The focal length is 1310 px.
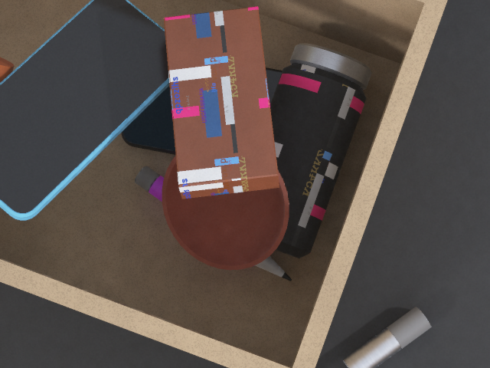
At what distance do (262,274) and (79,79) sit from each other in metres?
0.210

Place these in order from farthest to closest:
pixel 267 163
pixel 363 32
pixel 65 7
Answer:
pixel 65 7 > pixel 363 32 > pixel 267 163

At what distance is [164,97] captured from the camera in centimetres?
95.8

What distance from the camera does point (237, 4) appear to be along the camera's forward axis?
3.177ft

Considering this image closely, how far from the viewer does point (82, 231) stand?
0.955m

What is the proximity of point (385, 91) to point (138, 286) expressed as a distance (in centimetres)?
23.0

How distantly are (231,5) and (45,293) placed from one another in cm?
29.6

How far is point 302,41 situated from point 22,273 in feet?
0.983

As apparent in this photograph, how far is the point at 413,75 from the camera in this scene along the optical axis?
793mm

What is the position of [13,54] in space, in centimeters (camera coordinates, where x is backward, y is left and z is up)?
(-97.4, 17.2, 9.6)

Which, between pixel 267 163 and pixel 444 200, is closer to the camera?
pixel 267 163

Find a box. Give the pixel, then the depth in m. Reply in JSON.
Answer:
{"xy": [220, 103], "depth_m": 0.811}

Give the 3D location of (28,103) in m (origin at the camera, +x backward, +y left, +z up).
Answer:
(-0.824, 0.136, 0.050)

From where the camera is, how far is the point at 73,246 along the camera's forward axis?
0.954 meters

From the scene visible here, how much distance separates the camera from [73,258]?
953 mm

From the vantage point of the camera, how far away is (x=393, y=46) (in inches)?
36.39

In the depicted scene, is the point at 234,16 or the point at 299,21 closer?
the point at 234,16

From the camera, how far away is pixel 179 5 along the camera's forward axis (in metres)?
0.975
